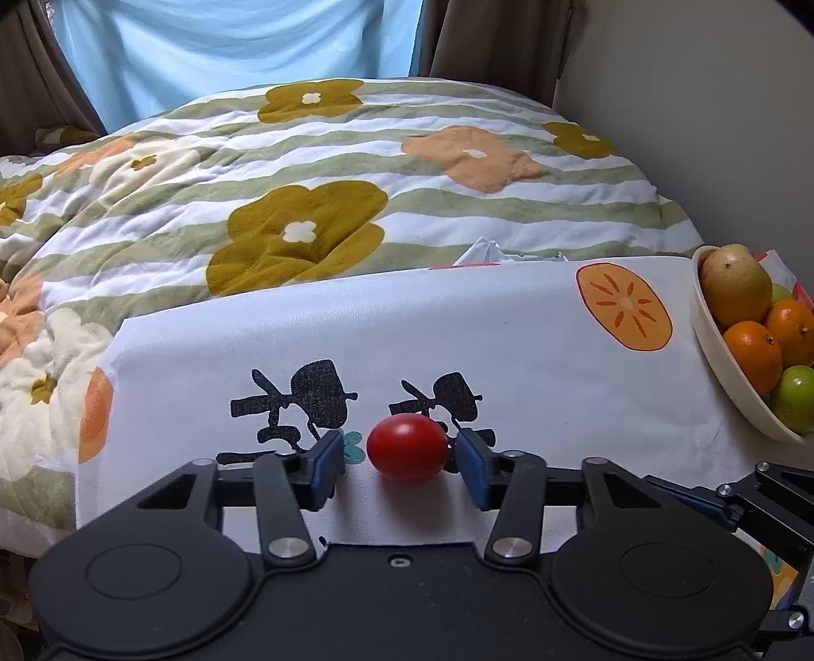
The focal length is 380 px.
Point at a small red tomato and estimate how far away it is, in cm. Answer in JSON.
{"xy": [408, 448], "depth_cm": 14.3}
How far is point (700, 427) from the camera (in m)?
0.188
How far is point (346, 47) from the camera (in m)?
1.016
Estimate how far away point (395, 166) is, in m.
0.627
